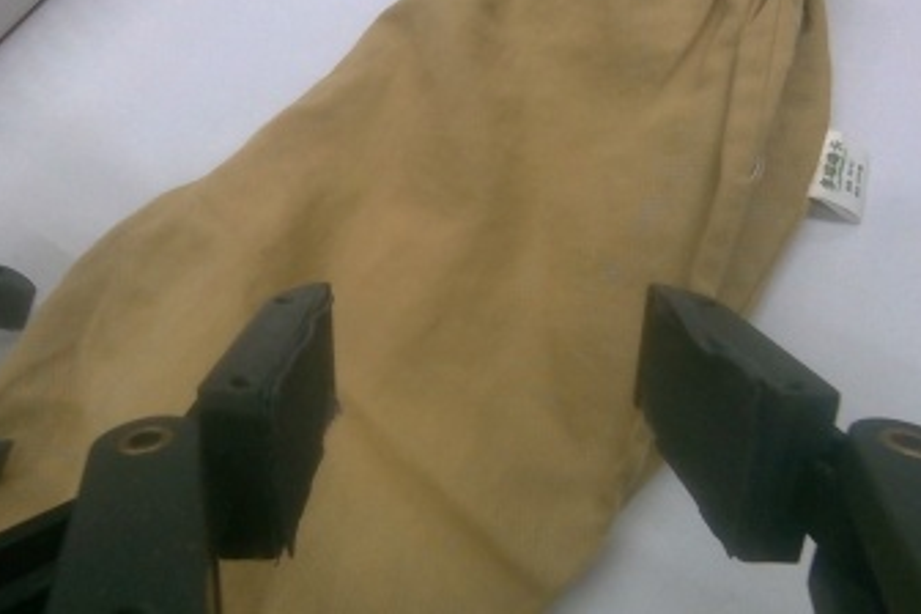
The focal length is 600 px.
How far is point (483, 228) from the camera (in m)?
0.186
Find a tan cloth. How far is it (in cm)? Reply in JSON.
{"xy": [538, 190], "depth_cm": 18.9}
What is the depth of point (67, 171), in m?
0.245
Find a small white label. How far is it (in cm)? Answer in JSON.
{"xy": [842, 174], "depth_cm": 18.5}
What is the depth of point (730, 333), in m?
0.081
